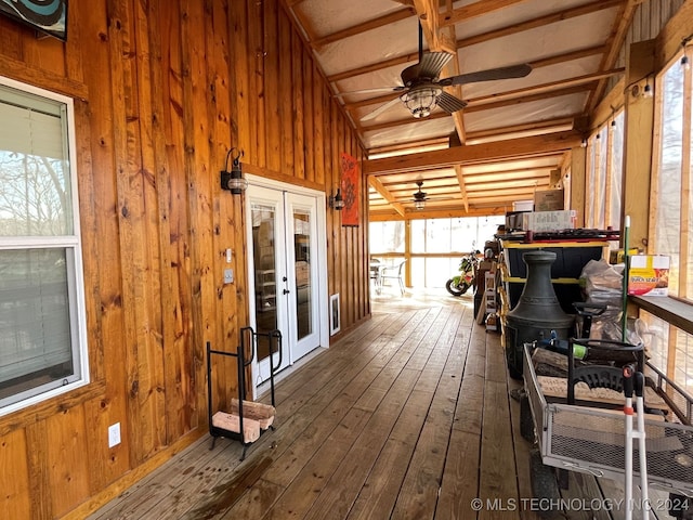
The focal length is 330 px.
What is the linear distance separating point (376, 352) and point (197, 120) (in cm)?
328

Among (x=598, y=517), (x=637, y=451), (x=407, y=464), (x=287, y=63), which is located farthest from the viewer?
(x=287, y=63)

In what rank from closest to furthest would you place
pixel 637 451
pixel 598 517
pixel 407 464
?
pixel 637 451
pixel 598 517
pixel 407 464

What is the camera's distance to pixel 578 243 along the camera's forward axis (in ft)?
10.2

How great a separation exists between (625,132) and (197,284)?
13.3 ft

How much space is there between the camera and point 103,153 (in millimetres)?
1904

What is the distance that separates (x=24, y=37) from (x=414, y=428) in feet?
10.8

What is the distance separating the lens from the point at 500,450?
2.27 metres

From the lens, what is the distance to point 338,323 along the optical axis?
16.2 feet

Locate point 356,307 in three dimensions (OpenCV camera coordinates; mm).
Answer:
(176, 806, 5664)

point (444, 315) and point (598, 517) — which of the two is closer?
point (598, 517)

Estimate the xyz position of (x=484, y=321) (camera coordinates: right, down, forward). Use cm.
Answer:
(235, 104, 563)

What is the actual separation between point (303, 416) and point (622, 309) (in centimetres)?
265

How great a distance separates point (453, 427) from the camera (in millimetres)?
2564

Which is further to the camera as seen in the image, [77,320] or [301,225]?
[301,225]

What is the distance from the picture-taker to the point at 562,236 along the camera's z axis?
321 centimetres

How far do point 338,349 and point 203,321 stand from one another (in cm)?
231

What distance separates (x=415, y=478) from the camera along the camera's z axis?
203 centimetres

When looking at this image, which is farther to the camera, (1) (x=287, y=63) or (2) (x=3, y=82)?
(1) (x=287, y=63)

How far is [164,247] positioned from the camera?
7.38 feet

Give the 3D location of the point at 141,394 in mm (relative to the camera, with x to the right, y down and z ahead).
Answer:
(-1302, 855, 2100)

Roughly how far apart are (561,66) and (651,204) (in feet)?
7.87

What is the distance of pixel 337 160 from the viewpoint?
5.05 m
